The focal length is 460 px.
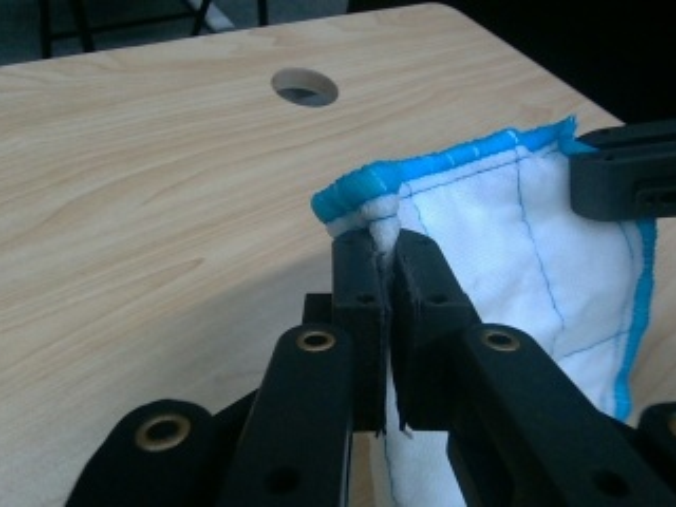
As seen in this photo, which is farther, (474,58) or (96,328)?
(474,58)

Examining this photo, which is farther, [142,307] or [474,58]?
[474,58]

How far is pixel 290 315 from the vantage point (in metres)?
0.215

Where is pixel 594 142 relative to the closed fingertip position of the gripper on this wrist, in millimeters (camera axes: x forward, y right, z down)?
(36, 75, -44)

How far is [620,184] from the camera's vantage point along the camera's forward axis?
0.143 meters

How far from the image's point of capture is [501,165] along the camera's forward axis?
0.135 meters

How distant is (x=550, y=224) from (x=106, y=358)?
0.175m

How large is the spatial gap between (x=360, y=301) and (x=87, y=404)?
0.143m

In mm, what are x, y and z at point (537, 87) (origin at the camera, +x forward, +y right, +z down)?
(414, 181, -150)

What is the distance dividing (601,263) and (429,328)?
0.113 meters

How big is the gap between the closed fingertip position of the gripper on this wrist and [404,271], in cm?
2.6

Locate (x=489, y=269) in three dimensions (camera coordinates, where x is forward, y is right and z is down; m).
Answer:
(0.131, 0.043, 0.005)

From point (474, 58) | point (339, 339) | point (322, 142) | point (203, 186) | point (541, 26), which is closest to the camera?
point (339, 339)

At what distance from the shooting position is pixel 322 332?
0.073 m

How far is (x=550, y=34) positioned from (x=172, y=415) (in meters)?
0.561

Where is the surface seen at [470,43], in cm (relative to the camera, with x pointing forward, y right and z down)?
(44.0, 12.7, -20.3)

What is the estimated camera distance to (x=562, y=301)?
0.153 m

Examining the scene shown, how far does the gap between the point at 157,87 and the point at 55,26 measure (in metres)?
1.256

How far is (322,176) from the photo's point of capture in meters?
0.280

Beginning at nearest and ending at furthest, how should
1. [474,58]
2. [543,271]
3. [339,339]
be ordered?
[339,339] → [543,271] → [474,58]

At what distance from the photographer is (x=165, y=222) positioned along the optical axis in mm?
233

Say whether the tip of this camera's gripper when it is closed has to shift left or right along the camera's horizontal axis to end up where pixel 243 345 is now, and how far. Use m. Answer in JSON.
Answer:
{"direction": "left", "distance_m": 0.051}

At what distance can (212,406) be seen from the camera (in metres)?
0.182

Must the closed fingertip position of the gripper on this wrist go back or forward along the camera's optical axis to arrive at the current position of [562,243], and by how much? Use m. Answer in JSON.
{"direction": "forward", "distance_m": 0.039}

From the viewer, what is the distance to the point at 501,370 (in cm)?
6.4

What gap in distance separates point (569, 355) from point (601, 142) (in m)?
0.075
